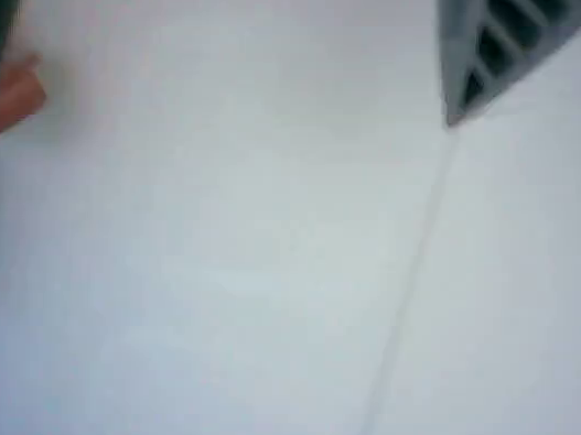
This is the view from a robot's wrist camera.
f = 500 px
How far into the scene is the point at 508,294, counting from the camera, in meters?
Roughly 0.211 m.
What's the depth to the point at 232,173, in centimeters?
Roughly 24.3 cm.
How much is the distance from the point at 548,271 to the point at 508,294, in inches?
Roughly 0.9 in.
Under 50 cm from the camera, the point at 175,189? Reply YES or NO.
YES.
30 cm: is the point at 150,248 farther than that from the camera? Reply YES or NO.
NO.
